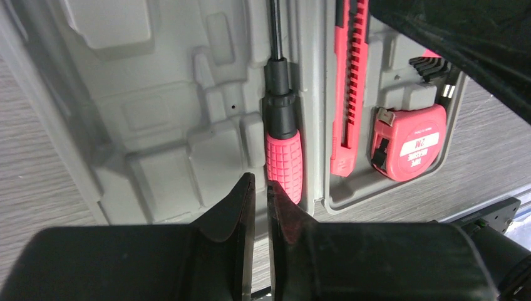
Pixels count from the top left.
1. Laying a cloth over one half of the frame, right or left, which half leaves the tape measure near 410,131 uncovered?
left
2. If I want to set a napkin beside the screwdriver near 282,137 on the side facing the tape measure near 410,131, which side of the screwdriver near 282,137 is that in the image, right or left?
right
